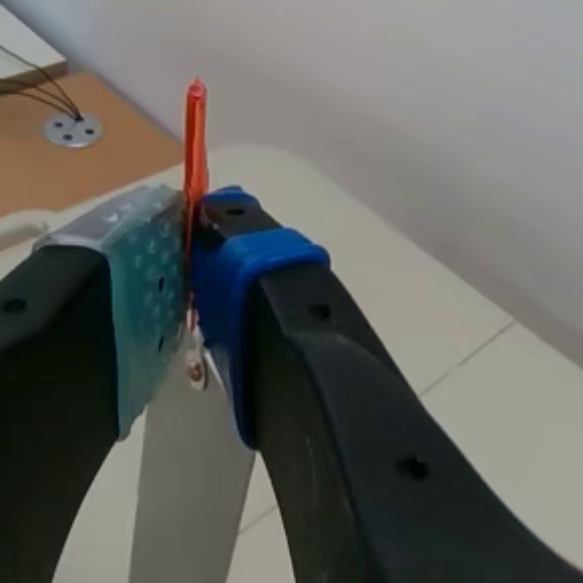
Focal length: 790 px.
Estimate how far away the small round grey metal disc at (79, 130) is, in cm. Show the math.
Real span: about 7.6 cm
Endpoints: (43, 129), (101, 132)
Span in the image = sqrt((101 - 43)^2 + (132 - 129)^2) = 58 px
Distance = focal length * real span / span in the image = 790 * 7.6 / 58 = 103.5 cm
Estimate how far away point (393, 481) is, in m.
0.07
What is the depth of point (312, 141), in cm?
86.8
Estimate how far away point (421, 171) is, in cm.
77.1
